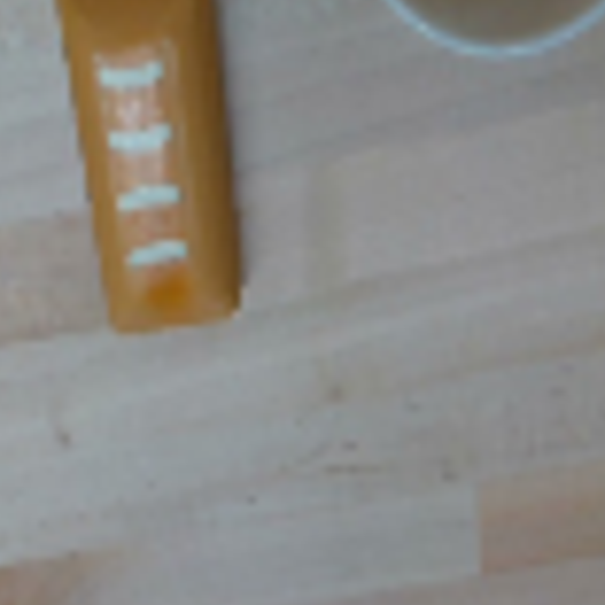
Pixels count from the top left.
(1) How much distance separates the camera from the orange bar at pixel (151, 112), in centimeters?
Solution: 28.6 cm or so.
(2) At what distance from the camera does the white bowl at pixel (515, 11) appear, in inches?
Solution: 11.0 in, roughly.
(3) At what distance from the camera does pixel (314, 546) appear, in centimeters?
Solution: Somewhere near 36.0 cm.
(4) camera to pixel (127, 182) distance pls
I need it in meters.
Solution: Roughly 0.291 m.
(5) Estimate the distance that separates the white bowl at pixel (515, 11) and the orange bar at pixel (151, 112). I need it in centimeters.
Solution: My estimate is 10.7 cm.
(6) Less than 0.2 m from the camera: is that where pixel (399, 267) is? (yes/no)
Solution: no
